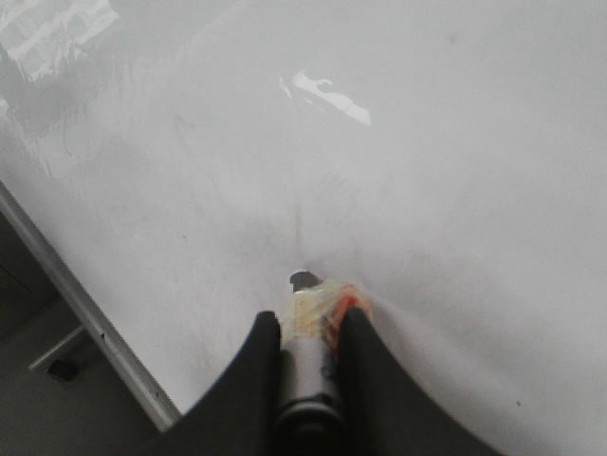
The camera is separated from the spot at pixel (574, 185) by 16 centimetres.
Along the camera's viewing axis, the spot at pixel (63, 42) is 34 centimetres out.
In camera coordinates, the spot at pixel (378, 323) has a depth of 20 centimetres.
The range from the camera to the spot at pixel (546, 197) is 16 centimetres.
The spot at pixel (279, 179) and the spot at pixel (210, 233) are 6 centimetres apart.
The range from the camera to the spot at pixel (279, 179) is 23 centimetres.
